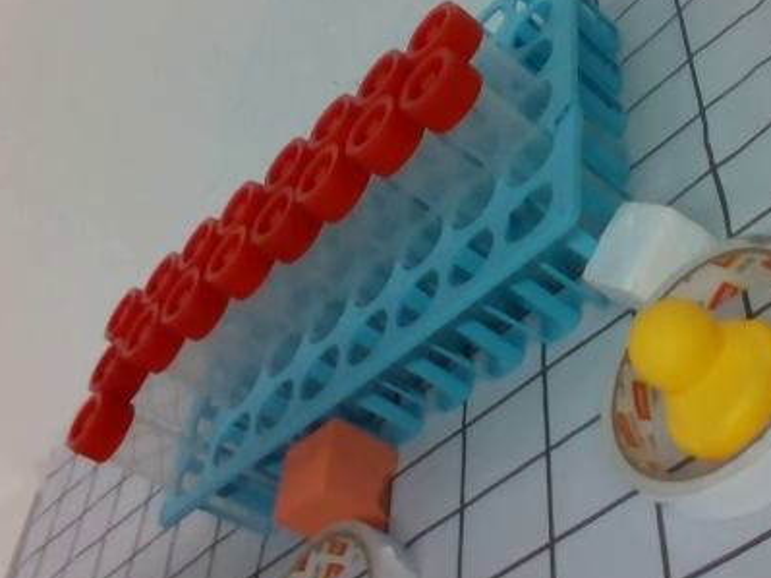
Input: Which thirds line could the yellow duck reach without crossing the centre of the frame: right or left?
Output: Right.
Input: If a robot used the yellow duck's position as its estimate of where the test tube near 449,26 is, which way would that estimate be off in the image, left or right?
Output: Right.
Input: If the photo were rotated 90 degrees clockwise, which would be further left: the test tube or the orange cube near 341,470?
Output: The orange cube.
